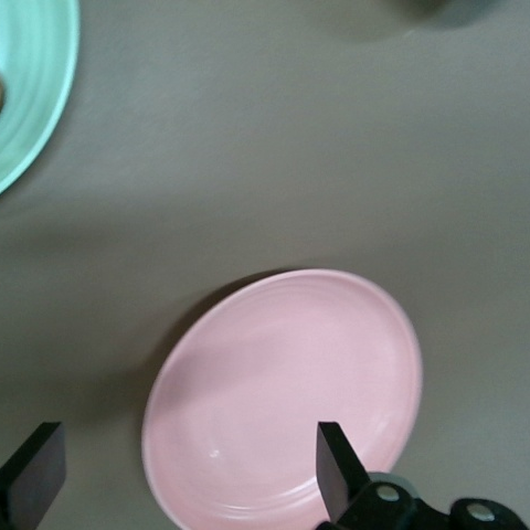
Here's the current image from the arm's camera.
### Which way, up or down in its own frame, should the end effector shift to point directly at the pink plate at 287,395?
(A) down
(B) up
A

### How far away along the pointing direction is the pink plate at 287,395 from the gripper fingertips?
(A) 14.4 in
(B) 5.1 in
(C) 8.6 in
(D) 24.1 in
B

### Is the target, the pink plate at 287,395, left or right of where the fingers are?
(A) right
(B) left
A

